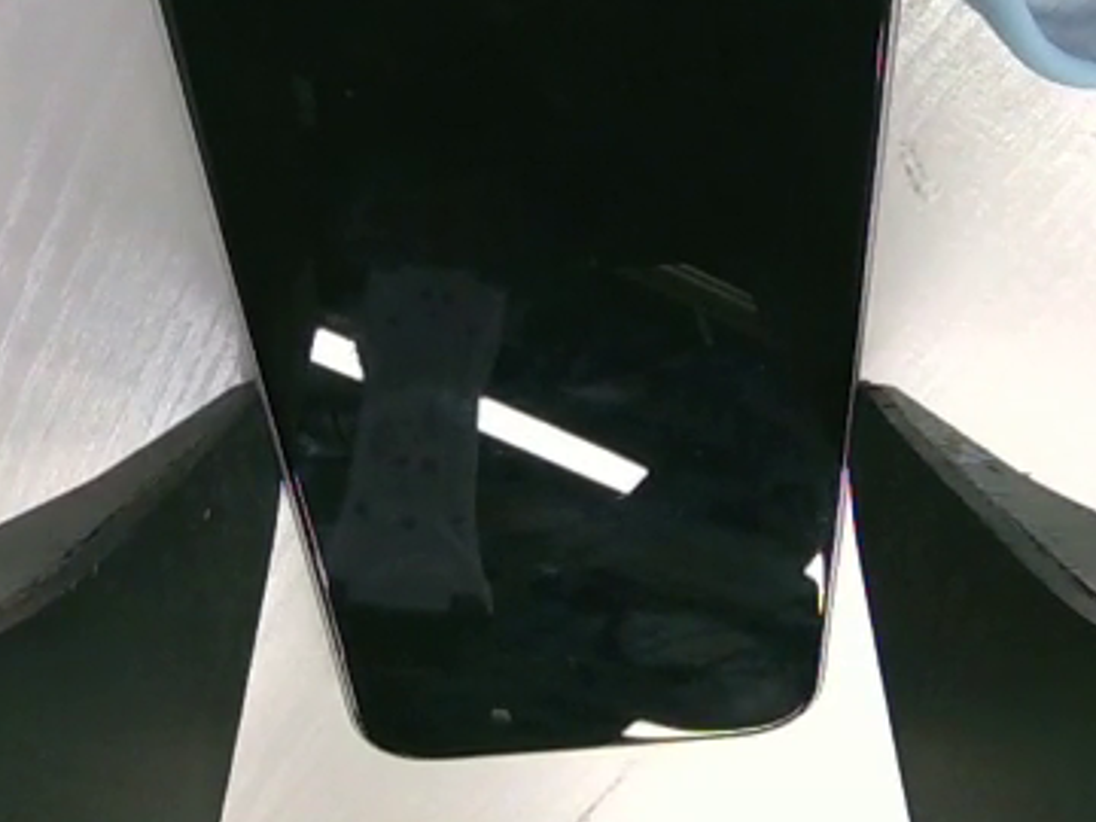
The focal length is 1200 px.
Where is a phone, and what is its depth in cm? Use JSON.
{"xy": [528, 22], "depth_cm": 11.3}
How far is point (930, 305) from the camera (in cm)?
14.9
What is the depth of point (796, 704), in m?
0.174
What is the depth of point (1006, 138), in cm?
13.6
